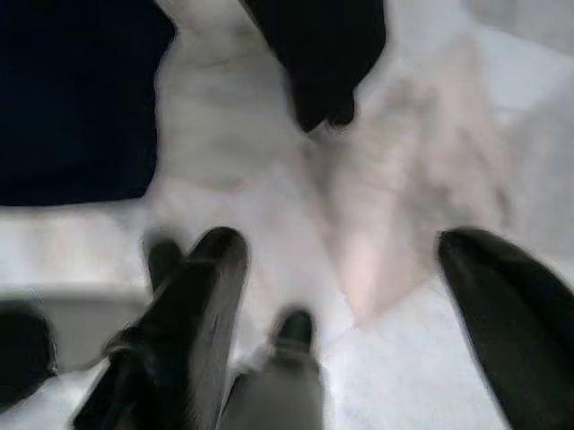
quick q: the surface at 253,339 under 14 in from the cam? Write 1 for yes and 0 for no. 0
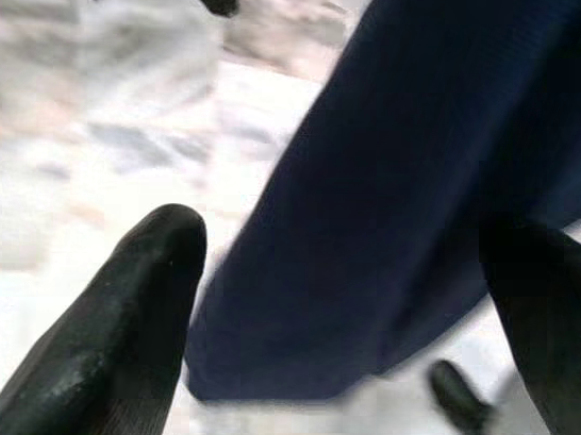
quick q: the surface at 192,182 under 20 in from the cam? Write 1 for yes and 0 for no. 0
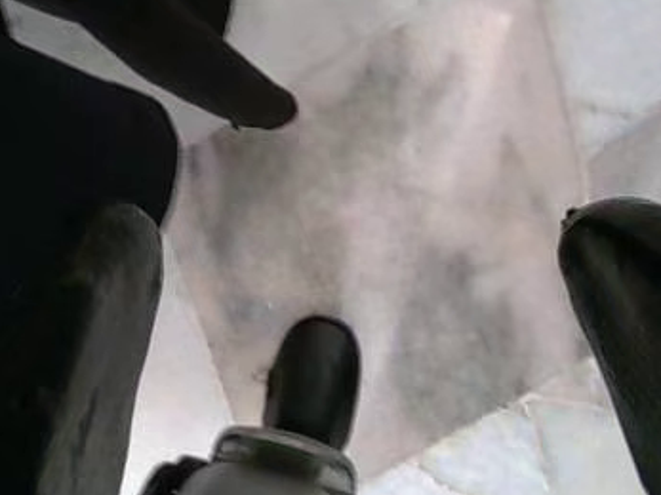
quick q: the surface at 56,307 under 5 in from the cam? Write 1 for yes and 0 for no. 1
